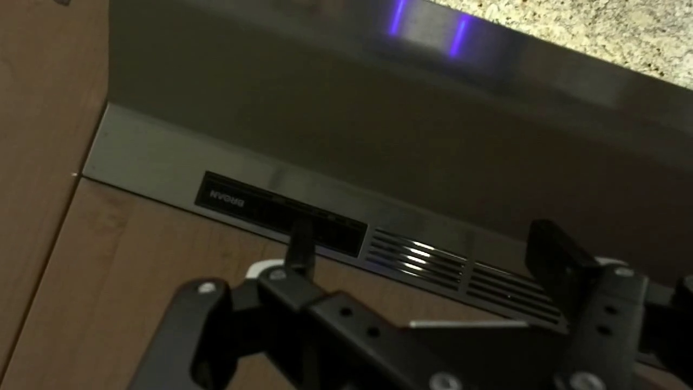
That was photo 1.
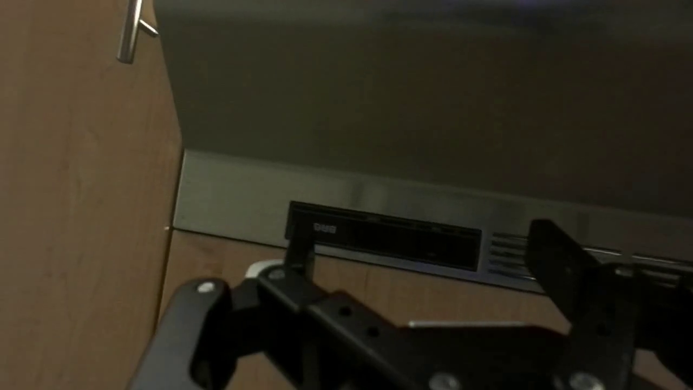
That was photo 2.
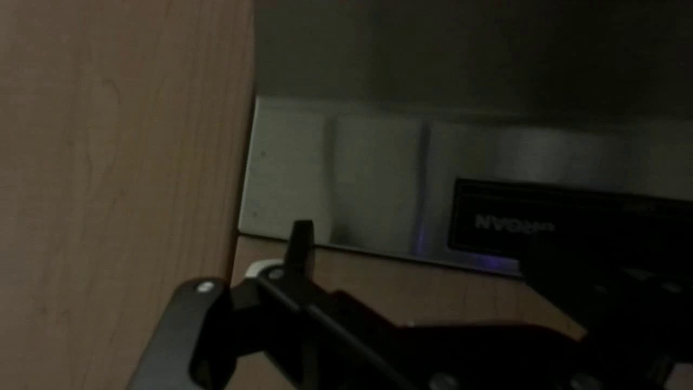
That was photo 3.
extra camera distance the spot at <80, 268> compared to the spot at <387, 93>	0.043 metres.
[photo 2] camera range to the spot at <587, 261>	0.127 metres.
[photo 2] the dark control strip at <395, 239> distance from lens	0.295 metres.
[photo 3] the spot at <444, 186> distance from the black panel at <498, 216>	0.025 metres.
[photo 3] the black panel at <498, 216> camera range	0.161 metres.
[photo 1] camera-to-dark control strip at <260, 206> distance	0.338 metres.
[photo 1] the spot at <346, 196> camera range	0.343 metres.
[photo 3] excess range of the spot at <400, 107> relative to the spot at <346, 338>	0.092 metres.
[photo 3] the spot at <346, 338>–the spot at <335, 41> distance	0.113 metres.
